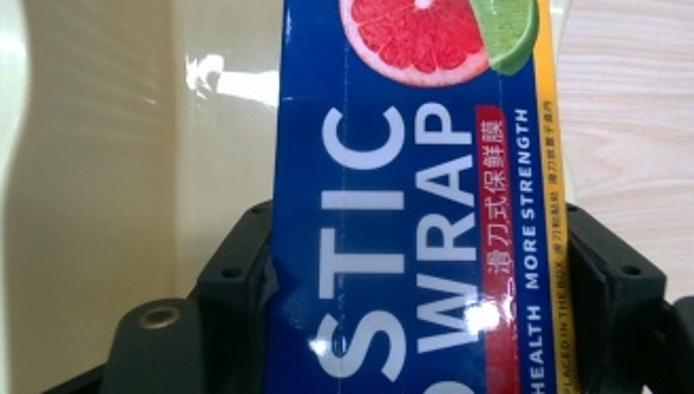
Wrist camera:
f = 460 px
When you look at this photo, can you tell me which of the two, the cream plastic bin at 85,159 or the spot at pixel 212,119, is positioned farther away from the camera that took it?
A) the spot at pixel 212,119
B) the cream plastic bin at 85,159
A)
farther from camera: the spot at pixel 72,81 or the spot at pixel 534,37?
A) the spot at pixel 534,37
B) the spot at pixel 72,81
B)
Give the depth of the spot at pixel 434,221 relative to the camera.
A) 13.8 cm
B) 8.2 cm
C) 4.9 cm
B)
